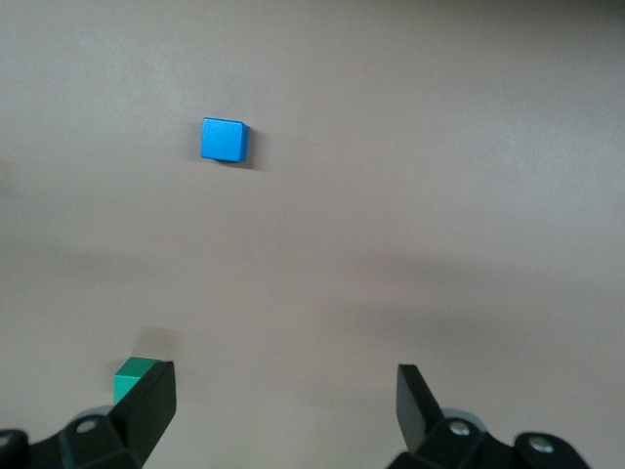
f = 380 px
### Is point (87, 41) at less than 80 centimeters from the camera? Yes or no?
yes

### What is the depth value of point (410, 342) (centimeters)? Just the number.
57.9

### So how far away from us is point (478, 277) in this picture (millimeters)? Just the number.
561

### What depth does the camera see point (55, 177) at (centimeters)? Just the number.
51.9

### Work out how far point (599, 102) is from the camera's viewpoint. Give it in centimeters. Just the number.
51.3

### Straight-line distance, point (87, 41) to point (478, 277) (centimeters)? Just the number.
62.8

